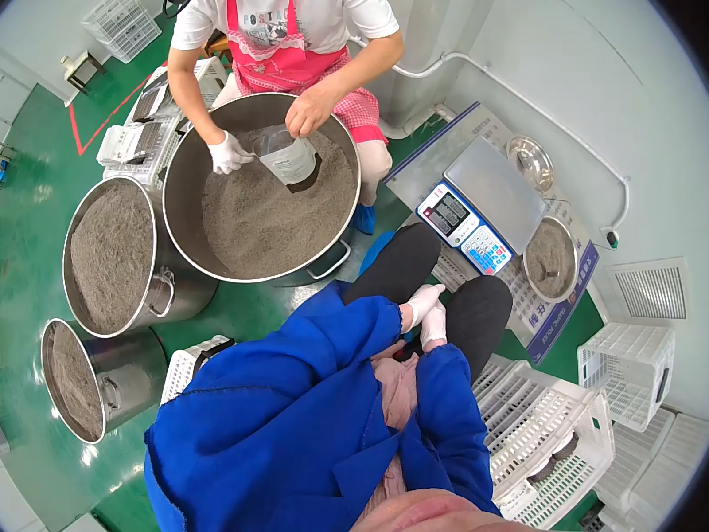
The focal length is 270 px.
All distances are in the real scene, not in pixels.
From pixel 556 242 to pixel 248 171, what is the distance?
102.0cm

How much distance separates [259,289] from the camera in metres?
1.080

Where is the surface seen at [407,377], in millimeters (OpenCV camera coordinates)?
(103, 209, 477)

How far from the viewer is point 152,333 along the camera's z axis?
0.977 m

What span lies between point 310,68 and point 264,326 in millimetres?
961

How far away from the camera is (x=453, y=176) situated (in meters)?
0.662

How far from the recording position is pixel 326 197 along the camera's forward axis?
759 millimetres

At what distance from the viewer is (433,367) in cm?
46.7

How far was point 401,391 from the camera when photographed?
0.439 m

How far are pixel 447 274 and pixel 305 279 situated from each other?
0.550 m

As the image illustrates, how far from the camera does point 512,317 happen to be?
739mm

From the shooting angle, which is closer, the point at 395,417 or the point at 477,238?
the point at 395,417

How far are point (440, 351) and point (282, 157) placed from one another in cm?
48.8

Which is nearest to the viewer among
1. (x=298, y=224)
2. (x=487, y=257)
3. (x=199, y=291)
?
(x=487, y=257)

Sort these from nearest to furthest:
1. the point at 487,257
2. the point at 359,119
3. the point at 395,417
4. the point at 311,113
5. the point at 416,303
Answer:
the point at 395,417, the point at 311,113, the point at 416,303, the point at 359,119, the point at 487,257

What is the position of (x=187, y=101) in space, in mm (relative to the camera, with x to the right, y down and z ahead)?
(-392, -406, 477)

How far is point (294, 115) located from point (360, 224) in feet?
2.110

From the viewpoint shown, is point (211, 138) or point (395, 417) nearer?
point (395, 417)

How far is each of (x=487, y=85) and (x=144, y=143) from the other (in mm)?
1305

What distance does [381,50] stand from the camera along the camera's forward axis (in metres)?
0.441

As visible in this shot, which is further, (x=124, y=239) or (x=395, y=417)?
(x=124, y=239)

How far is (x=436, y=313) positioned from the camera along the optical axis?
0.550 metres

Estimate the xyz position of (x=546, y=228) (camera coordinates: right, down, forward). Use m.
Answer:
(0.610, -0.118, 0.698)
